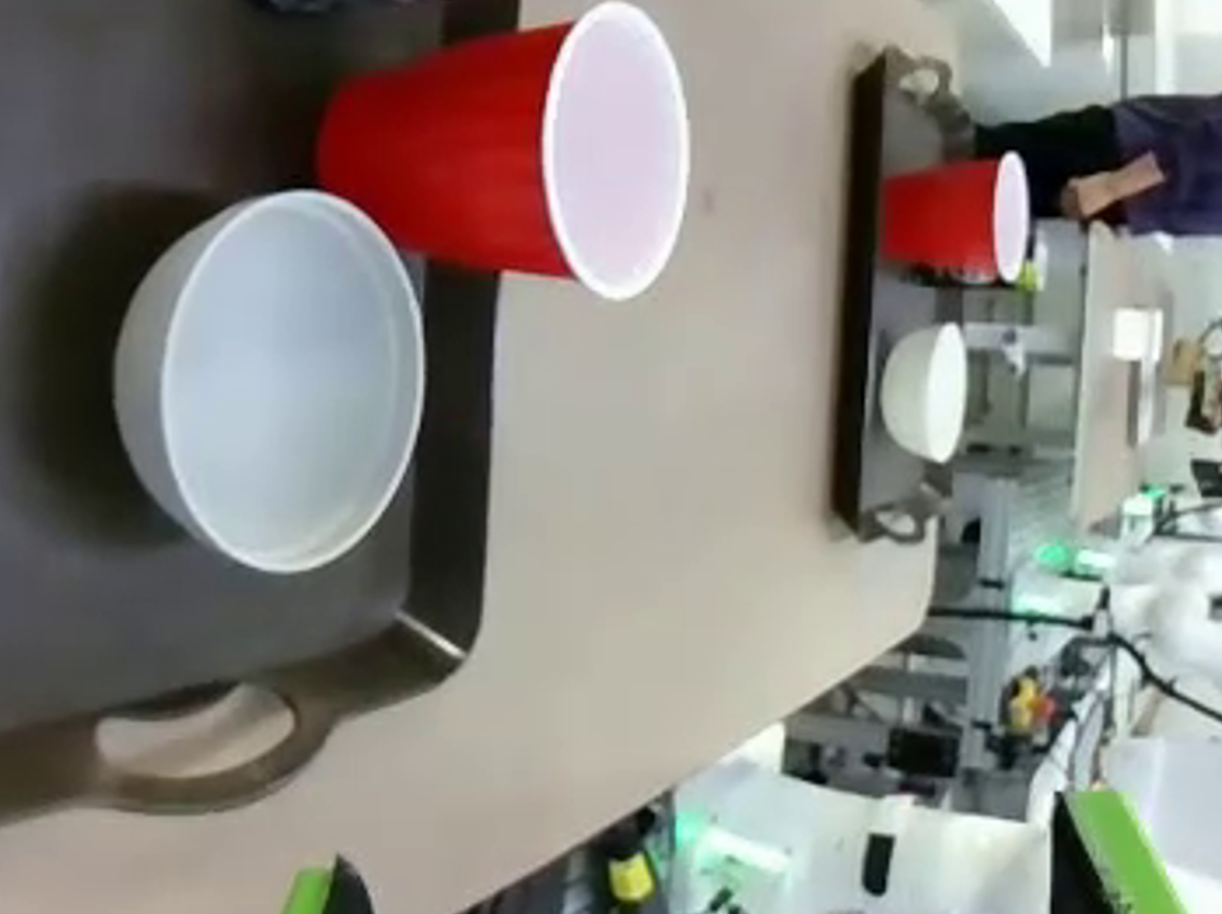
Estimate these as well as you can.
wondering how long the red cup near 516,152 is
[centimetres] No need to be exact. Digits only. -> 13
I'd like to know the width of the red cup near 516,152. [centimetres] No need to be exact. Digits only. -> 8
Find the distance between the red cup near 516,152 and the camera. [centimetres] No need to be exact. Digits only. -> 38
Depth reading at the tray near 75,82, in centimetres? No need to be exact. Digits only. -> 34
